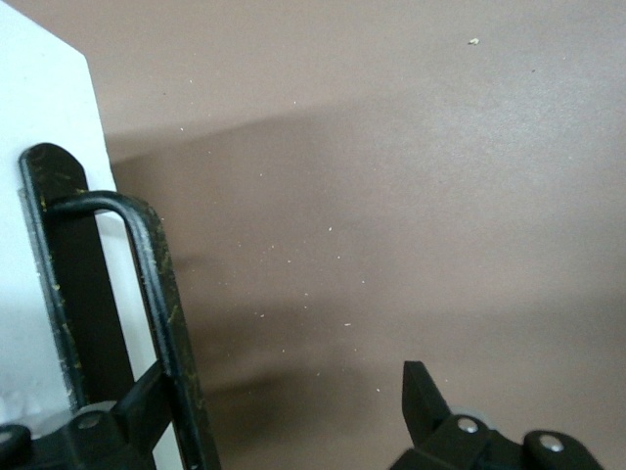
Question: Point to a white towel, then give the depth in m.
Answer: no white towel in view

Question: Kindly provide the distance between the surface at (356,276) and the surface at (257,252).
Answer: approximately 0.075 m

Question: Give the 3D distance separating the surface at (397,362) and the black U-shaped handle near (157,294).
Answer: approximately 0.195 m

